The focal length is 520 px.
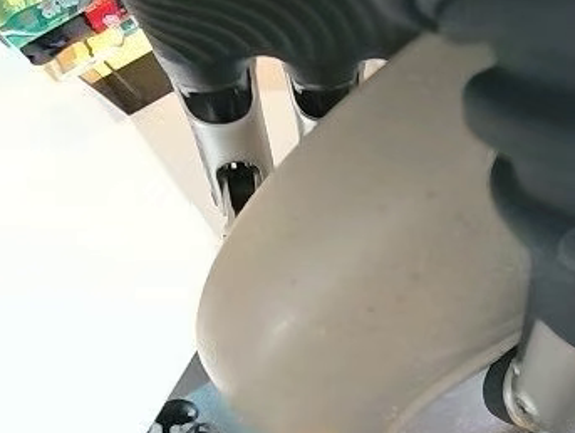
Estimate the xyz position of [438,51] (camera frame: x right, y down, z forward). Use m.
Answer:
(0.018, -0.019, 0.066)

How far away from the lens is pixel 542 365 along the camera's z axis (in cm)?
7.1

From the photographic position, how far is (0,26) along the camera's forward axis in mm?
693

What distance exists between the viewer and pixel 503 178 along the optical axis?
0.199 feet

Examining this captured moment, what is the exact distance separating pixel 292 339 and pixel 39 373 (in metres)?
0.339

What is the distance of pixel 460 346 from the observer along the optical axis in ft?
0.256

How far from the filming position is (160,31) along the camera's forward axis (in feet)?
0.304

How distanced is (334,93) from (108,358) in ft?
1.342

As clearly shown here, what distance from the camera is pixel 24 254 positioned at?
46.3cm

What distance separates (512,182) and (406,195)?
1.7cm

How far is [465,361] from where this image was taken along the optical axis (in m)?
0.079

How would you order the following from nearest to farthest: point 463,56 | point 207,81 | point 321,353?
point 463,56, point 321,353, point 207,81

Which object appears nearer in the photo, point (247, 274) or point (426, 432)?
point (247, 274)

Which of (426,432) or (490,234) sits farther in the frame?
(426,432)

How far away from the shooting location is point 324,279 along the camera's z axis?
0.080m

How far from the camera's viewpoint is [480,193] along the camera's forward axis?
2.78 inches

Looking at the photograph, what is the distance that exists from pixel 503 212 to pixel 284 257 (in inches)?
1.37

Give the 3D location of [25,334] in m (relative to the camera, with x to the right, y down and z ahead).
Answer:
(-0.181, 0.085, 0.390)

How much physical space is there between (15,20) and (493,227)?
0.738 metres

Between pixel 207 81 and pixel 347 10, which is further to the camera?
pixel 207 81

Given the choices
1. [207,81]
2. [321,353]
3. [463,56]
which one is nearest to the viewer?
[463,56]

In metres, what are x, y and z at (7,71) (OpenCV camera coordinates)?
(-0.321, -0.161, 0.712)
